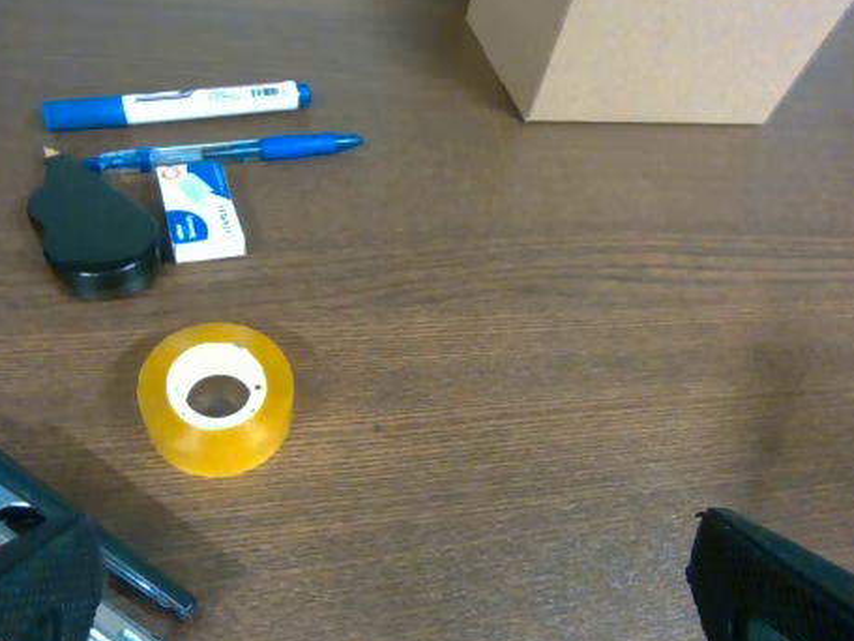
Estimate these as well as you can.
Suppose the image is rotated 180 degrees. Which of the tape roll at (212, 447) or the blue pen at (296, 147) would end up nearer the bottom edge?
the blue pen

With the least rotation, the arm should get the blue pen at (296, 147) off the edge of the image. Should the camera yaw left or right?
right

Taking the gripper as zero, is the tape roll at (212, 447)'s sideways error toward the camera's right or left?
left

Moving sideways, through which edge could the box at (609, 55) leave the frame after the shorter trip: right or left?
right

